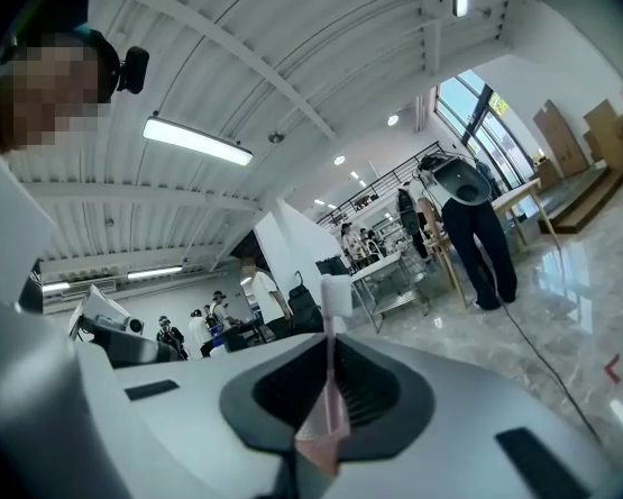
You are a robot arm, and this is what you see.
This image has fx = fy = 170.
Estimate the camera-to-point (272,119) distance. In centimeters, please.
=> 163 centimetres
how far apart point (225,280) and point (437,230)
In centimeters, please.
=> 429 centimetres
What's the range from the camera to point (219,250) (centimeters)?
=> 359 centimetres
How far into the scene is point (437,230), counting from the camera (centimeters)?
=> 129 centimetres
